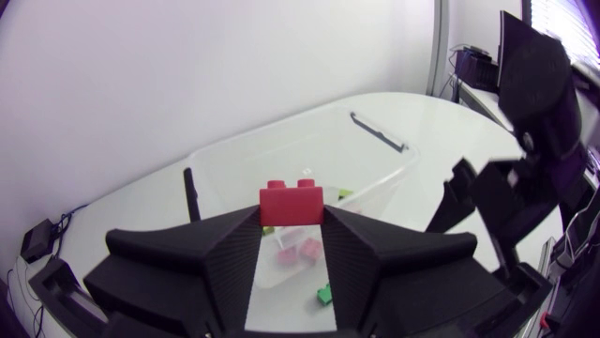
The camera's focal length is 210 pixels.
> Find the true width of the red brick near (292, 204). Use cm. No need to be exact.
2 centimetres.
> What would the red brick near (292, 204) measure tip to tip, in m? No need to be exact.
0.03 metres.
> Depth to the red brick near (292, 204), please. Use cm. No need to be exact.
10 centimetres.
